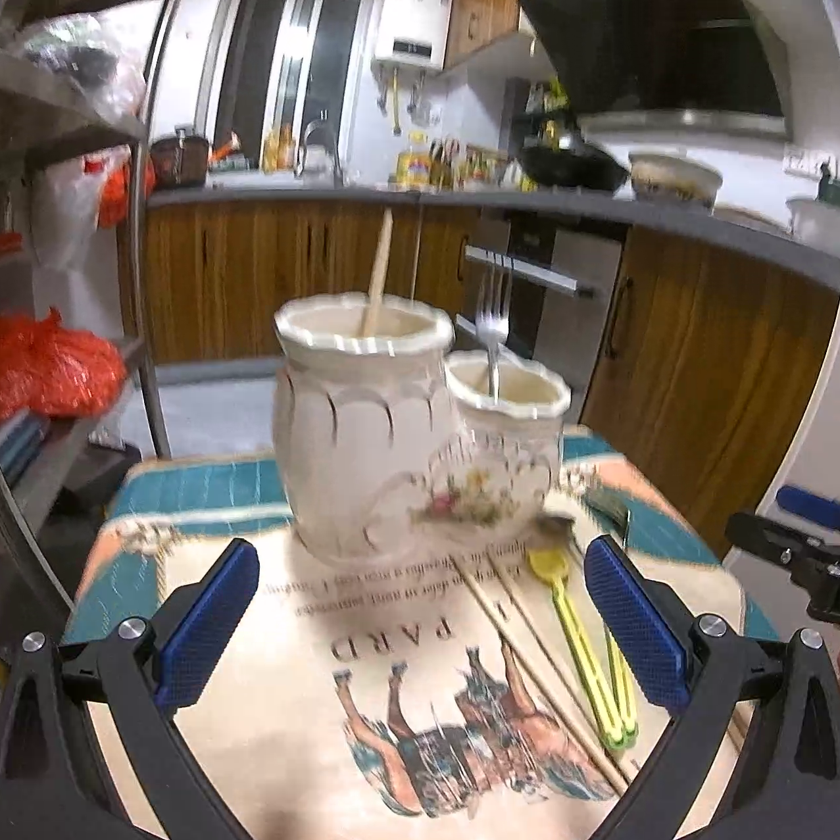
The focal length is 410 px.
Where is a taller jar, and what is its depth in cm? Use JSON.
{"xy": [362, 411], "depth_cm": 16.8}
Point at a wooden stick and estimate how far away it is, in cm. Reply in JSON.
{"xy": [592, 749], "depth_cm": 13.1}
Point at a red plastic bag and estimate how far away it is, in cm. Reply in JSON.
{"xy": [92, 378], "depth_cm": 41.6}
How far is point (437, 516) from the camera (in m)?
0.223
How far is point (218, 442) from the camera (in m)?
1.199
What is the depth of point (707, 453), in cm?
49.4
